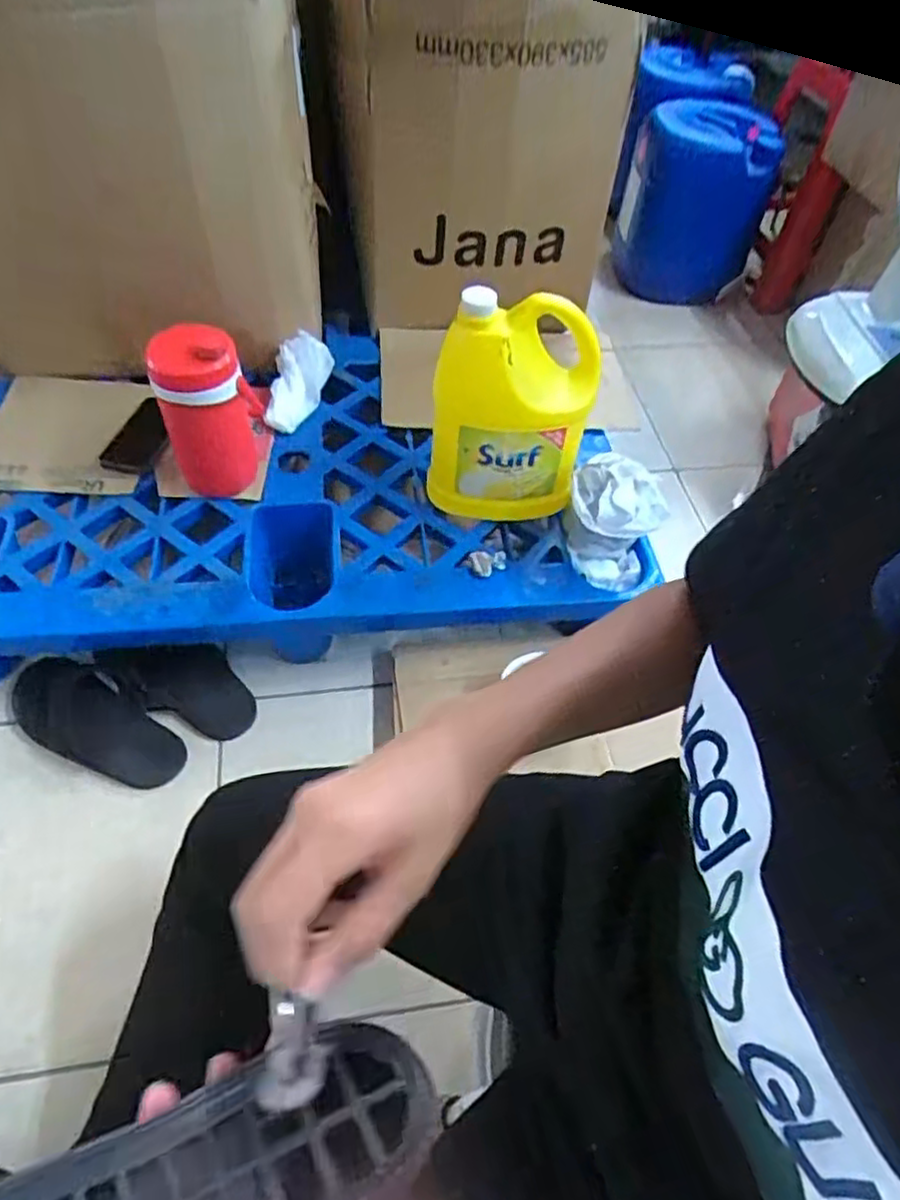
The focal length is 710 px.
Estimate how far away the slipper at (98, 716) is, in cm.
94.1
